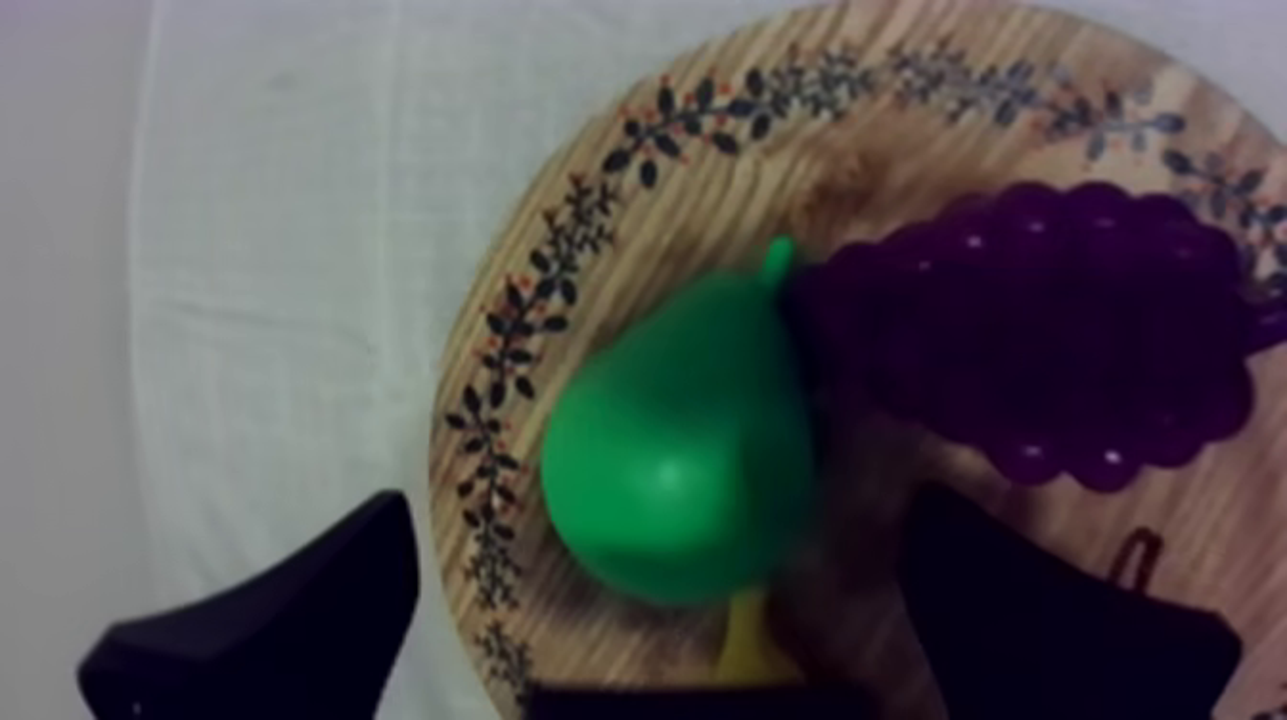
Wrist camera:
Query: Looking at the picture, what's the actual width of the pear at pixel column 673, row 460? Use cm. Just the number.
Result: 6.6
